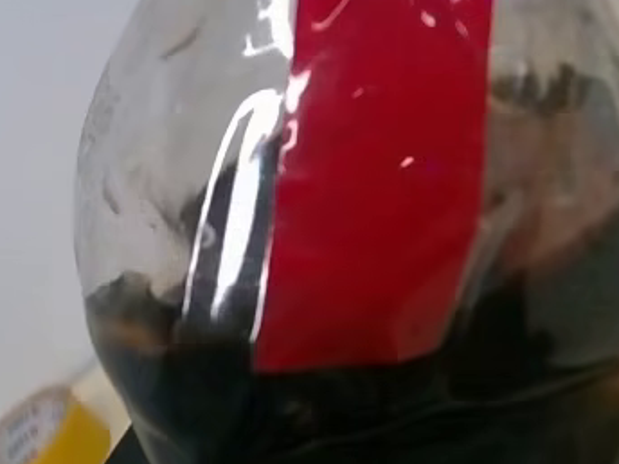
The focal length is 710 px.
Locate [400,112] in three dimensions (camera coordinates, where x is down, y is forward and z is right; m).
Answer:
(-0.012, 0.072, 0.009)

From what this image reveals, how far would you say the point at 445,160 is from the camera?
0.232 feet

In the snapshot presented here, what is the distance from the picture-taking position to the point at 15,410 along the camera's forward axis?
1.535 feet

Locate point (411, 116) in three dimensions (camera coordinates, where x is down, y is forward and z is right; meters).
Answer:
(-0.011, 0.071, 0.010)

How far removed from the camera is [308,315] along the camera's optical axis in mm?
67

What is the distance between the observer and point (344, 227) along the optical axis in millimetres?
68

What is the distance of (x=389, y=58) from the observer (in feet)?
0.237

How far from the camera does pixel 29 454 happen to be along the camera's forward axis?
1.355 feet

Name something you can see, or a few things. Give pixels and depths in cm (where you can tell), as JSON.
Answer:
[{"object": "dark drink", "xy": [409, 446]}, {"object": "red label", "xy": [400, 94], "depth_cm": 7.2}]

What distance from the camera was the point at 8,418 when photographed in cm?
46.7

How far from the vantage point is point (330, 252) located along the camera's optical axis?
0.068 m
